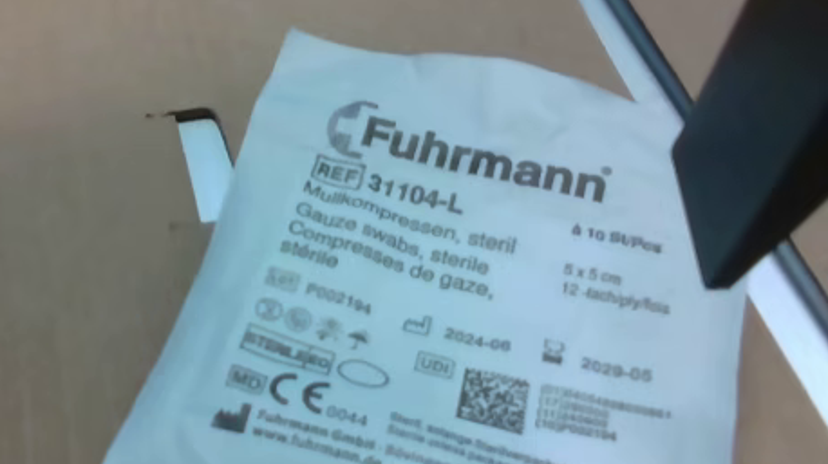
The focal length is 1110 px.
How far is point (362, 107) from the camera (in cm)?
16.8
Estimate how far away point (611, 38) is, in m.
0.222
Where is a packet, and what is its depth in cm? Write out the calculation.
Location: (438, 399)
Edges: (201, 267), (735, 418)
Apparent span = √((735 − 201)² + (418 − 267)²) = 555 px
Physical span ≈ 7.2 cm
Depth = focal length × physical span / apparent span = 1110 × 7.2 / 555 = 14.4 cm
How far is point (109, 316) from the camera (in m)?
0.182
